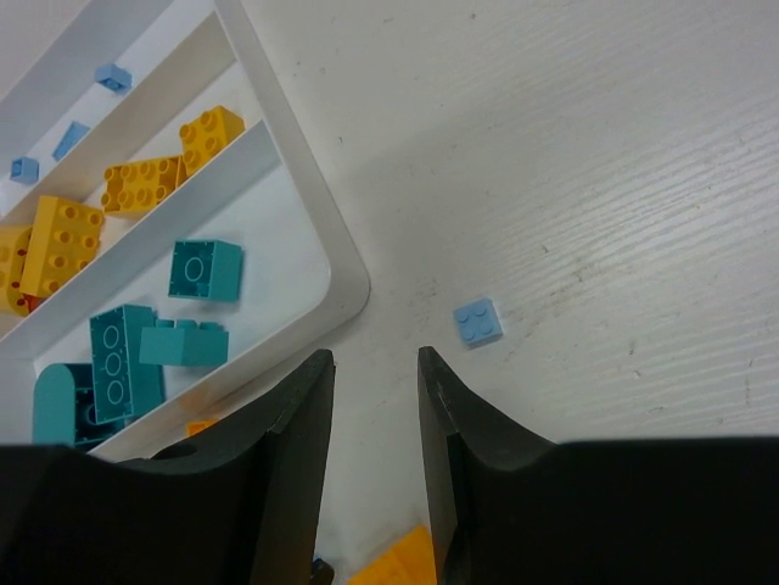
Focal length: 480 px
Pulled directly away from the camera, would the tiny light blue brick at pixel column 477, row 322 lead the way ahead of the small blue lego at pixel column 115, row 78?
no
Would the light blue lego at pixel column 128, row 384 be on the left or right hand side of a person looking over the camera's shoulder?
left
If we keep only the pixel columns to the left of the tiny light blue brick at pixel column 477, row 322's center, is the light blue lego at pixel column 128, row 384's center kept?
yes
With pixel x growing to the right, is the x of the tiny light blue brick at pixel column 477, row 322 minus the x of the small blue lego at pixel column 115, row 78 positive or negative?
positive
